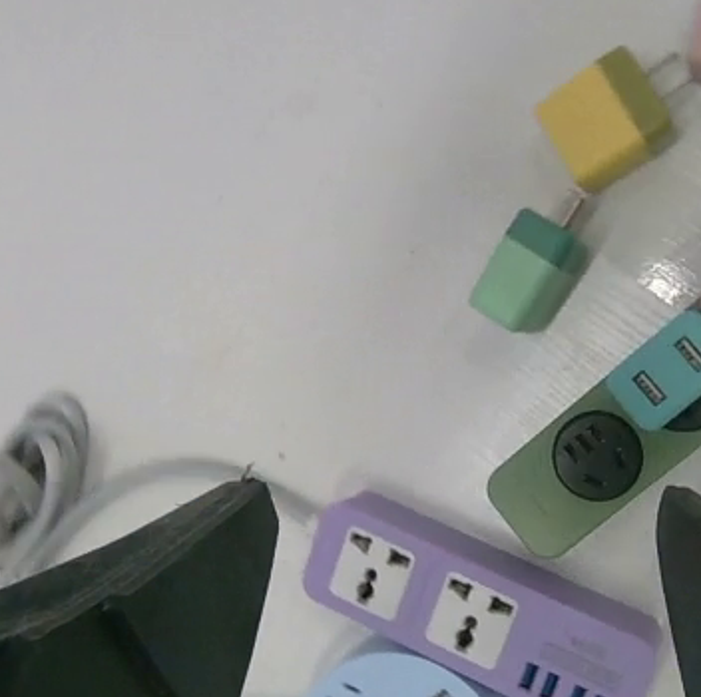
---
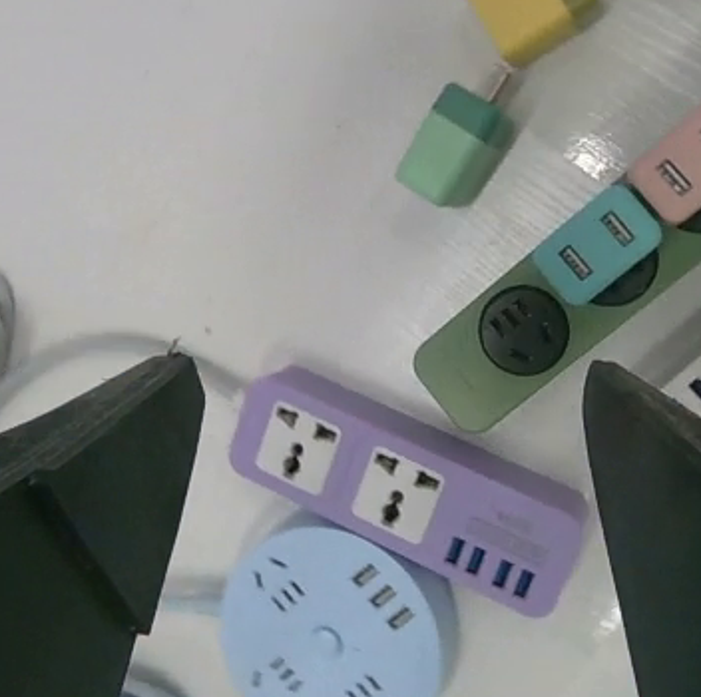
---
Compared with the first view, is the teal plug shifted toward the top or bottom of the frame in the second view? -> top
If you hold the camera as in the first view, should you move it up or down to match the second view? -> down
